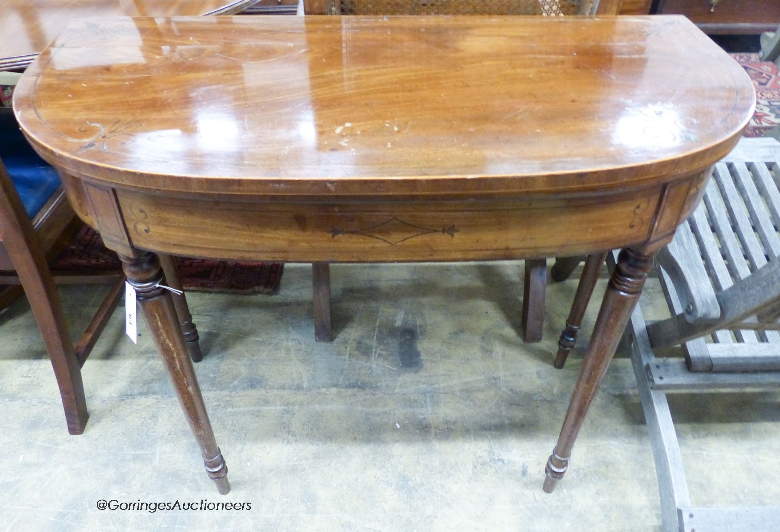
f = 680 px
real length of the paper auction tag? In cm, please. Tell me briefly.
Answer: Roughly 8.8 centimetres at its longest.
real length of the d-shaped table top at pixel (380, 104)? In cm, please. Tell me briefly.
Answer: Roughly 89.1 centimetres at its longest.
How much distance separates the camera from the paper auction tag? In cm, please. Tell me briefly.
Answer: About 95.9 centimetres.
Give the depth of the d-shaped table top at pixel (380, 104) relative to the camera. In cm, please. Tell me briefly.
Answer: 82.8 centimetres or so.
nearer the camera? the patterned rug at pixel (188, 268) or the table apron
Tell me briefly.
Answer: Closer: the table apron
